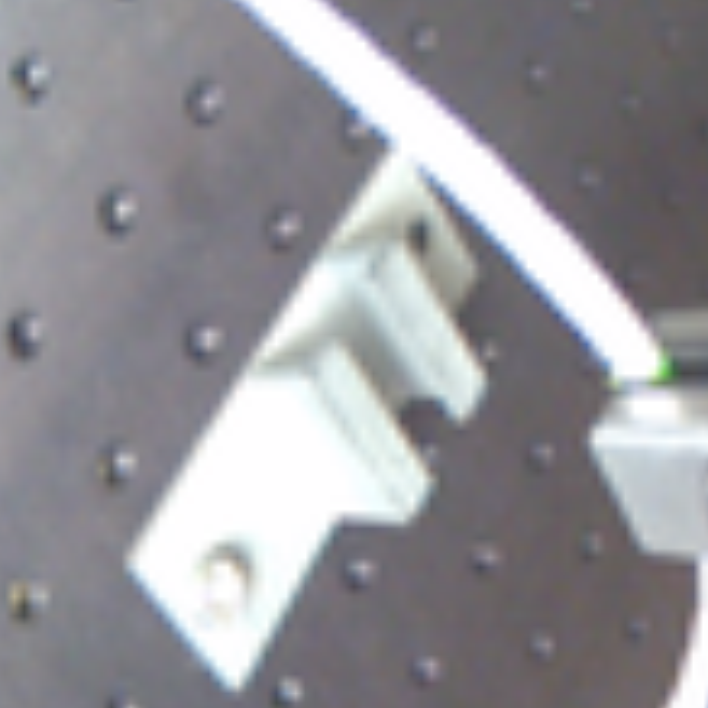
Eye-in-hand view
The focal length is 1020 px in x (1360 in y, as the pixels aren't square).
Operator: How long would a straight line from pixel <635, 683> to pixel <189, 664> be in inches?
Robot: 5.1 inches
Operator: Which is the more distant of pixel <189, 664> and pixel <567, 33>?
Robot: Pixel <567, 33>
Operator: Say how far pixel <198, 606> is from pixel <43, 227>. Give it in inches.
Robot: 2.3 inches
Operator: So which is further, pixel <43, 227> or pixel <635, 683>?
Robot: Pixel <635, 683>
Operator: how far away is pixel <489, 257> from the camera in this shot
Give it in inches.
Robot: 9.3 inches
